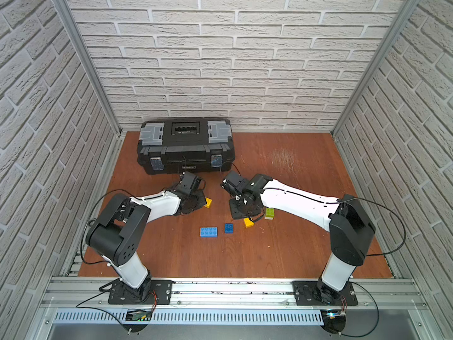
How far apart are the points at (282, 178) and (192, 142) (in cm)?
44.7
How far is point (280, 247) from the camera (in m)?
0.856
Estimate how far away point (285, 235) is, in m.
0.882
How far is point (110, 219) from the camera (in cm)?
48.5
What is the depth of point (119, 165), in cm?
109.3
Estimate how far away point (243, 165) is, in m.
1.092
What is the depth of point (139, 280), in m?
0.627
